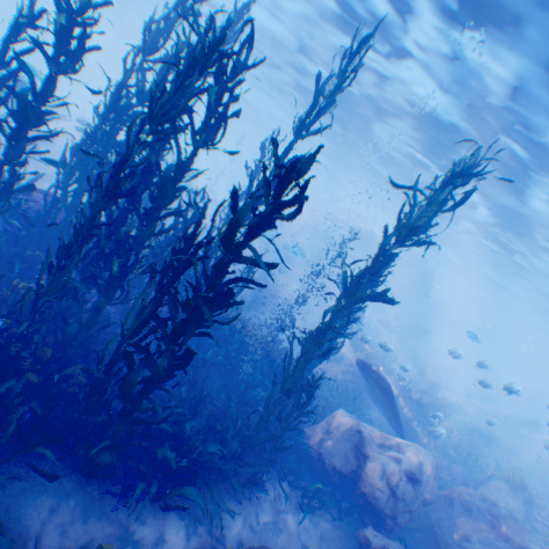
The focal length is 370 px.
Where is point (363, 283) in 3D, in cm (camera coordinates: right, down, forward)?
(170, 18, 696)

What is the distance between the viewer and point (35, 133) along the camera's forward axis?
2071cm

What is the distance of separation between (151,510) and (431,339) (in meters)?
43.4

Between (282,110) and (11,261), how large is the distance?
1235 inches

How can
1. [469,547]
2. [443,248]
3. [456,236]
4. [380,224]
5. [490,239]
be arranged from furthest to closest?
[380,224]
[443,248]
[456,236]
[490,239]
[469,547]

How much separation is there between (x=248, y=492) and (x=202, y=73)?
7903 mm

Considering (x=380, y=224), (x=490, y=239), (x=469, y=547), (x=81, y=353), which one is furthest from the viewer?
(x=380, y=224)

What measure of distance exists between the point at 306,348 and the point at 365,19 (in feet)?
44.3

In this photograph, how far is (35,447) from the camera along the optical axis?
5.07 metres

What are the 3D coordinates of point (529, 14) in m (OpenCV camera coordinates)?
(6.63, -6.70, 9.64)

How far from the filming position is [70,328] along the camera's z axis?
651 centimetres

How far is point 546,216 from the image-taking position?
61.7ft

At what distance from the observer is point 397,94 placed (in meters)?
17.9

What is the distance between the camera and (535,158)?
589 inches

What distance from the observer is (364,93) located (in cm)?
2026

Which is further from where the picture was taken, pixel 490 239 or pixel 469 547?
pixel 490 239

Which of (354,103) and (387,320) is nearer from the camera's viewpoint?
(354,103)

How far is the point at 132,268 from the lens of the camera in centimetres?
650

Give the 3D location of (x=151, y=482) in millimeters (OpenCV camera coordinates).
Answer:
(-2027, 3453, 6066)

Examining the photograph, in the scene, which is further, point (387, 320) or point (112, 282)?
point (387, 320)

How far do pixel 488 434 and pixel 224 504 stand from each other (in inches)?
944

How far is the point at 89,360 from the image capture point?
23.4ft

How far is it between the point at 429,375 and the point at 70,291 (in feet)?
80.1
